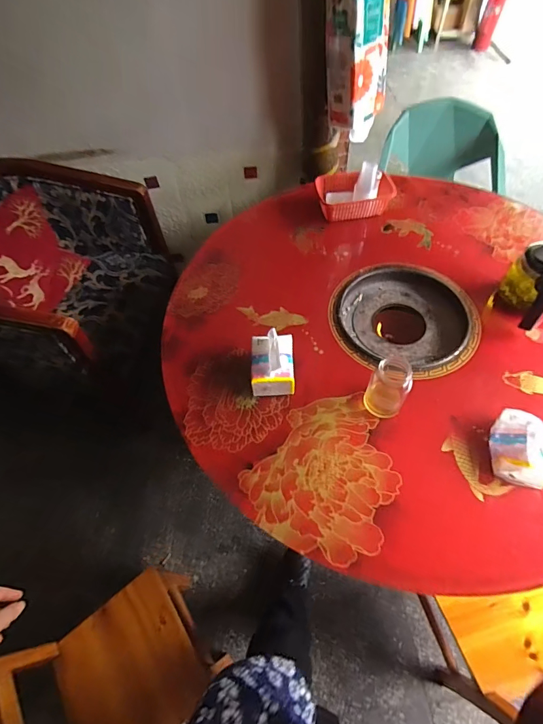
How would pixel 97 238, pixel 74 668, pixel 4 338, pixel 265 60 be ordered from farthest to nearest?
1. pixel 97 238
2. pixel 265 60
3. pixel 4 338
4. pixel 74 668

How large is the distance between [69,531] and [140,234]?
1141 millimetres

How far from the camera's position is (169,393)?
874 millimetres

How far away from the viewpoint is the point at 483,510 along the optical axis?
70.4 cm

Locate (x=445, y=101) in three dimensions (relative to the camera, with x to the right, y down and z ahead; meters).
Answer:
(0.672, -1.006, 1.504)

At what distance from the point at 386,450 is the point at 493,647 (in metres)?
0.544

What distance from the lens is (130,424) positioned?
1.416m

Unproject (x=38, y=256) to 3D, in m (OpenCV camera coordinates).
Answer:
(-0.831, -0.375, 1.388)

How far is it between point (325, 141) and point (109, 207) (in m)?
0.801

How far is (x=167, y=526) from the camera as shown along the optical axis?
4.347ft

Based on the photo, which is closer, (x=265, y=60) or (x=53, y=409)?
(x=265, y=60)

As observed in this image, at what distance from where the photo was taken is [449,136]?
5.147ft

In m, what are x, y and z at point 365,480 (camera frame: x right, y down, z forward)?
(0.181, 0.228, 0.748)

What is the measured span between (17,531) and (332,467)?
1228mm

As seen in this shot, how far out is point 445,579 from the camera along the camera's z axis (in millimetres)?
657

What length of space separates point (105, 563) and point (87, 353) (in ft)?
2.310

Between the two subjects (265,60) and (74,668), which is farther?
(265,60)

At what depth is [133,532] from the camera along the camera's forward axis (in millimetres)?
1285

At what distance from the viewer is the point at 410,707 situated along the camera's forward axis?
1.073 meters

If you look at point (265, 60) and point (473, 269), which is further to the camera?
point (265, 60)

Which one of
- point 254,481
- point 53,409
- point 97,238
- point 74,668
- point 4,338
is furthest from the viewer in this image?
point 97,238

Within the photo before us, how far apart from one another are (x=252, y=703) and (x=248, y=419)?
457mm

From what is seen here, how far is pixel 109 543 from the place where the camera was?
1285 millimetres
